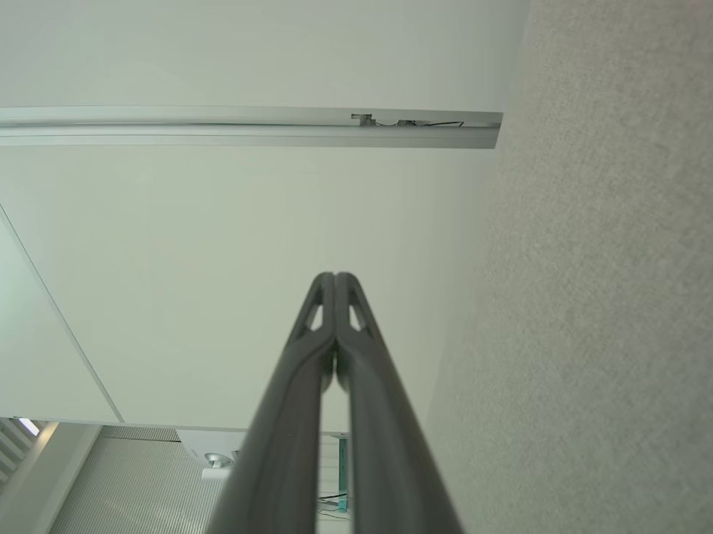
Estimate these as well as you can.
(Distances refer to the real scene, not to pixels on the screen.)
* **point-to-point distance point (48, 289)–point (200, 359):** 16.3 inches
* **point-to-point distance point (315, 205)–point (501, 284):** 19.0 inches
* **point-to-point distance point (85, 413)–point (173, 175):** 38.9 inches
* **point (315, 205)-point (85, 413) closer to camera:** point (315, 205)
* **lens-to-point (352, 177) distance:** 27.7 inches
